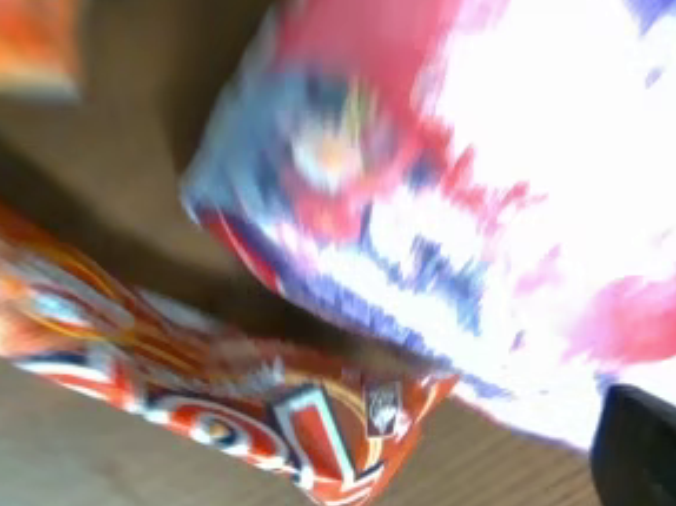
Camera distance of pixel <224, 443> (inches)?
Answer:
about 6.8 in
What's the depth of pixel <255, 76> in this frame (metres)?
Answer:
about 0.170 m
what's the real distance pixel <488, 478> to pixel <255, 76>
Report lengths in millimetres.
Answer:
about 136 mm
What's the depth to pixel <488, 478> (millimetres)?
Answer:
about 235 mm
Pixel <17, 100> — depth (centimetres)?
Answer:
about 18.2 cm
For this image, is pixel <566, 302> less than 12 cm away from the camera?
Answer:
no
